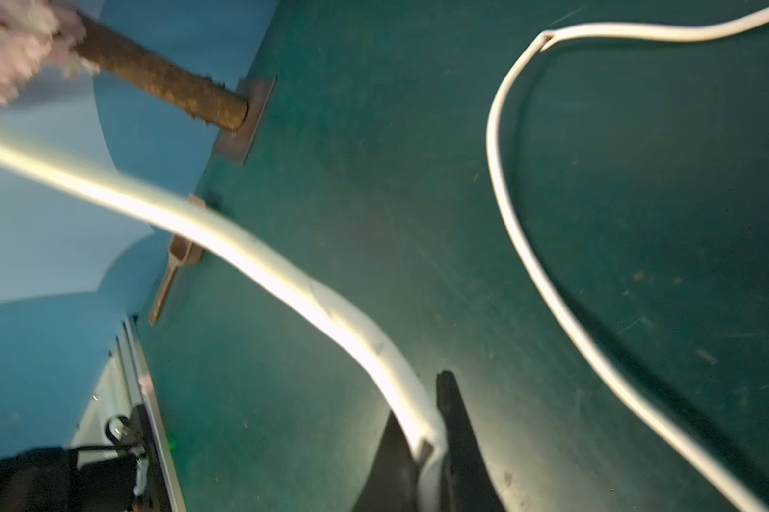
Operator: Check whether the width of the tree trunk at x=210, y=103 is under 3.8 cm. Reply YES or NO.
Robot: NO.
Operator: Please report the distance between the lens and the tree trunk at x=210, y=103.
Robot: 21.0 in.
